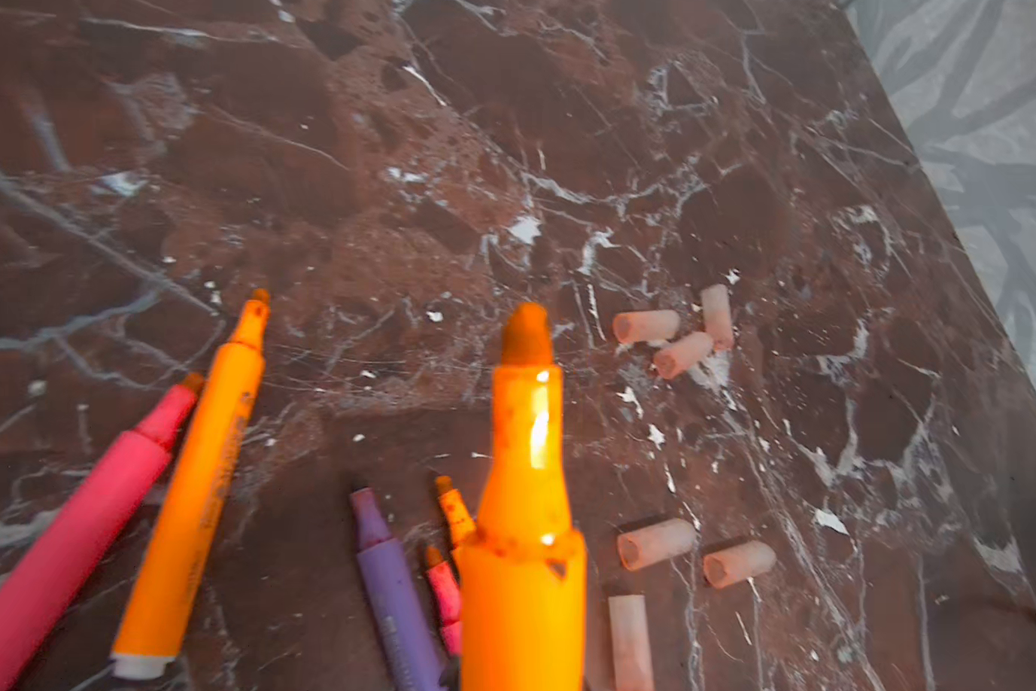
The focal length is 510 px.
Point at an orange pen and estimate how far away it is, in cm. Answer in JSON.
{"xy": [526, 512], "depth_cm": 5.6}
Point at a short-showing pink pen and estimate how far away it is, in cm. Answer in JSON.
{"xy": [443, 598], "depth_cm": 18.4}
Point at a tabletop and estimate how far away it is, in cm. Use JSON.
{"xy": [507, 121], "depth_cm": 29.3}
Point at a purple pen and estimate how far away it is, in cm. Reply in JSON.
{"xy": [398, 605], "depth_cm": 17.3}
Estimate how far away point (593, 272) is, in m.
0.285
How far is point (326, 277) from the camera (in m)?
0.214
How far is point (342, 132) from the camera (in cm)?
24.1
